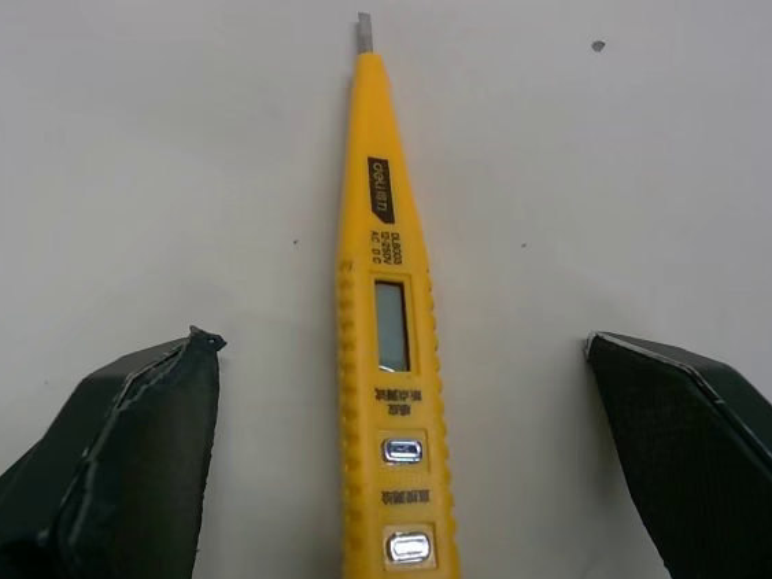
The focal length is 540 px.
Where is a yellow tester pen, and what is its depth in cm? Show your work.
Pixel: (388, 351)
Opposite edges: (337, 311), (432, 309)
Apparent span = √((432 - 337)² + (311 - 309)²) = 95 px
Physical span ≈ 1.7 cm
Distance from the camera = focal length × physical span / apparent span = 540 × 1.7 / 95 = 9.7 cm
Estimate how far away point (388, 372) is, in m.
0.090
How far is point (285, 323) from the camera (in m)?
0.102
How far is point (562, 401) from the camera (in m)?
0.098
